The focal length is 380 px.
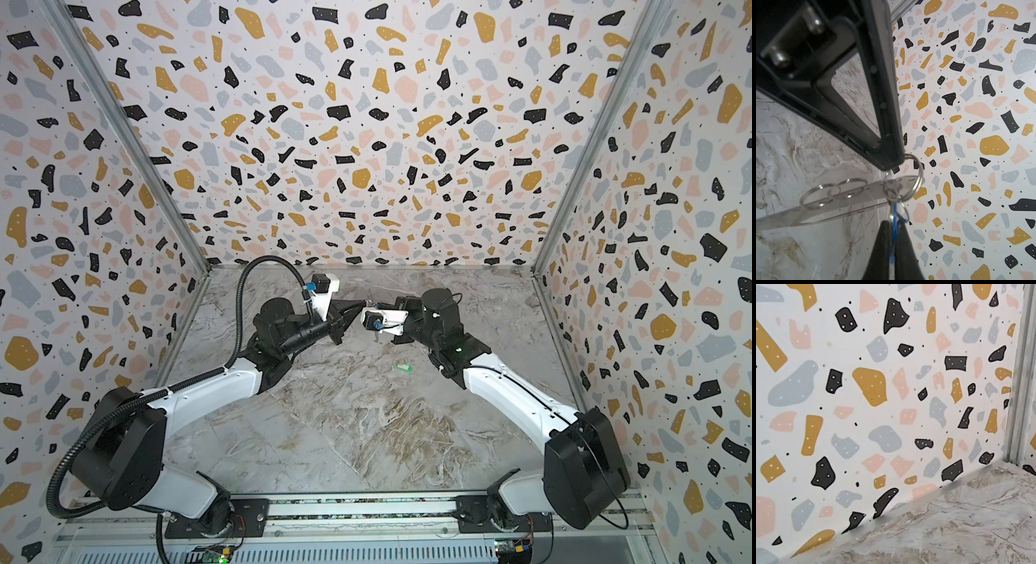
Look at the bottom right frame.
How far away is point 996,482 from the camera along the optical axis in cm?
70.5

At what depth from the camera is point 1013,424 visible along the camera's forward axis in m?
0.801

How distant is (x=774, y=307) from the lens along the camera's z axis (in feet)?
1.590

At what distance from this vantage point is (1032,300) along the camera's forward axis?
71.2cm

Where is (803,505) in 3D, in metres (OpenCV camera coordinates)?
(-0.112, 0.104, 0.571)

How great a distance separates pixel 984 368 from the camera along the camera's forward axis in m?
0.713

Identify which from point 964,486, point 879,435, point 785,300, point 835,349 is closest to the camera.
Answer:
point 785,300

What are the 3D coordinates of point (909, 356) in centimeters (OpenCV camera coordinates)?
(2.5, -8.9, 60.6)

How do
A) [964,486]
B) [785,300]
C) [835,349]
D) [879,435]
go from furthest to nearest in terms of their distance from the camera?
[964,486]
[879,435]
[835,349]
[785,300]

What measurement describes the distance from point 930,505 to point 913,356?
0.725 ft

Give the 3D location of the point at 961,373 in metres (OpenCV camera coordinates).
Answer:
(0.112, -0.081, 0.680)

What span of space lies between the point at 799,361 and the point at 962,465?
1.160ft

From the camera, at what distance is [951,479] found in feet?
2.446

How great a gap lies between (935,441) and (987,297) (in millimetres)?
244

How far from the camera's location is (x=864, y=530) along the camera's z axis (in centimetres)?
61.6

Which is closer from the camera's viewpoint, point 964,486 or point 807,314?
point 807,314

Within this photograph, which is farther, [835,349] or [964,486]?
[964,486]

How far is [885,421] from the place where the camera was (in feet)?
2.008

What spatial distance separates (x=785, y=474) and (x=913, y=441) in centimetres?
19.4

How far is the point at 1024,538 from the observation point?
21.85 inches

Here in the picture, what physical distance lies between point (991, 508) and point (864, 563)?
0.218 m

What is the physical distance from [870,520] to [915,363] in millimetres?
239
